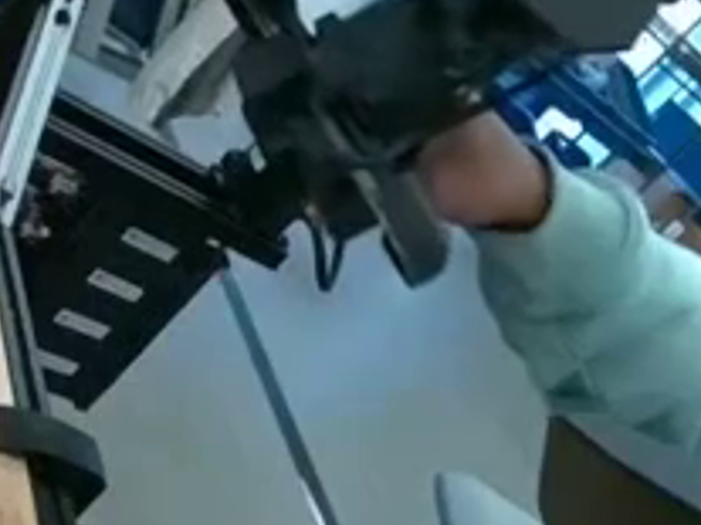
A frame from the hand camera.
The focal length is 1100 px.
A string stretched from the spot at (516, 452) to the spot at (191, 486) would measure 5.8 feet.
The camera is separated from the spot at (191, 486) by 7.1 feet.
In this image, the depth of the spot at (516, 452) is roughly 12.2 feet.
